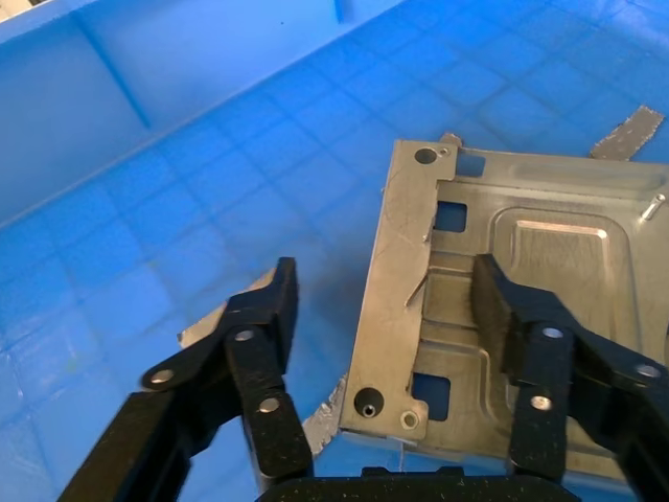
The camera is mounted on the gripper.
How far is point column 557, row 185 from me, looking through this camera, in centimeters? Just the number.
19.6
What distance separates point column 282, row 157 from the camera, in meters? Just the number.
0.248
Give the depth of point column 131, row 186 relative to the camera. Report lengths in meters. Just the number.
0.253
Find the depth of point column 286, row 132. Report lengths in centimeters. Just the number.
25.8
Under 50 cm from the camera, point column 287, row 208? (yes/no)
Yes
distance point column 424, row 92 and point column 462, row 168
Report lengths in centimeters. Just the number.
7.6
